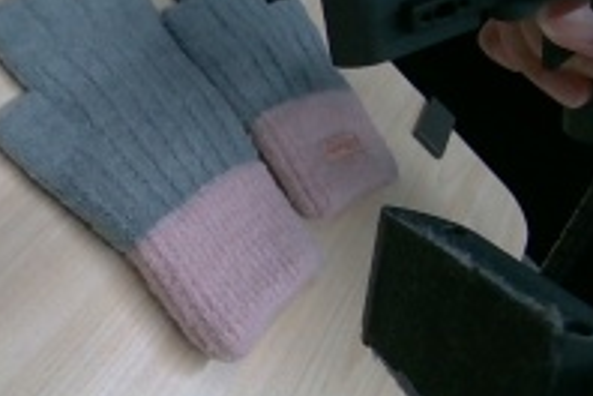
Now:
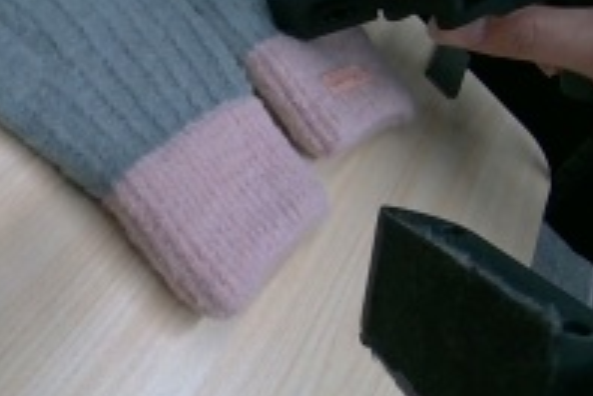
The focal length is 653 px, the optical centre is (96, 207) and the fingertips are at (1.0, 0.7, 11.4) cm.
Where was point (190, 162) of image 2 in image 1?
[203, 222]
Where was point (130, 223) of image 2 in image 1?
[150, 276]
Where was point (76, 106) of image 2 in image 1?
[105, 171]
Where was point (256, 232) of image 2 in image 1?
[259, 285]
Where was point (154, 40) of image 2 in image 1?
[172, 110]
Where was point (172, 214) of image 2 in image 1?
[187, 269]
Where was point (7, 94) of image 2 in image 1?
[47, 159]
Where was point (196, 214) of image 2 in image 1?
[208, 269]
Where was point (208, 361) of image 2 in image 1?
out of view
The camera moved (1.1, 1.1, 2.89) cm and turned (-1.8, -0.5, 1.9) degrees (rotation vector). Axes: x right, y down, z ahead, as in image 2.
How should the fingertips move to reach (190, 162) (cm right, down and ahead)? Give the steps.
In image 1: (203, 222)
Lens distortion: small
Without the rotation = (203, 222) rotated by (1.8, 0.5, -1.9) degrees = (209, 198)
Shift in y = 198 − 162 = 36 px
Pixels from centre = 198 − 207 = -9 px
Depth = (focal length × move down − pixels from centre × move ahead) / shift = (653 × 1.1 − (-9) × 2.89) / 36 = (718.3 − (-26.01)) / 36 = 744.31 / 36 = 20.7 cm
Right of the camera = (x − centre x) × depth / focal length = (190 − 96) × 20.7 / 653 = 3.0 cm
Down from the camera = (y − centre y) × depth / focal length = (162 − 207) × 20.7 / 653 = -1.4 cm
Offset = (right, down, depth) − fingertips = (3.0, -1.4, 20.7) − (1.0, 0.7, 11.4) = (2.0, -2.1, 9.3) cm
Is that point where the fingertips would close? no
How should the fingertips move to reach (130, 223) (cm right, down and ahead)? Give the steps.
In image 1: (150, 276)
Lens distortion: small
Without the rotation = (150, 276) rotated by (1.8, 0.5, -1.9) degrees = (157, 253)
Shift in y = 253 − 223 = 30 px
Pixels from centre = 253 − 207 = 46 px
Depth = (focal length × move down − pixels from centre × move ahead) / shift = (653 × 1.1 − 46 × 2.89) / 30 = (718.3 − 132.94) / 30 = 585.36 / 30 = 19.5 cm
Right of the camera = (x − centre x) × depth / focal length = (130 − 96) × 19.5 / 653 = 1.0 cm
Down from the camera = (y − centre y) × depth / focal length = (223 − 207) × 19.5 / 653 = 0.5 cm
Offset = (right, down, depth) − fingertips = (1.0, 0.5, 19.5) − (1.0, 0.7, 11.4) = (0.0, -0.2, 8.1) cm
Is that point where the fingertips would close? no
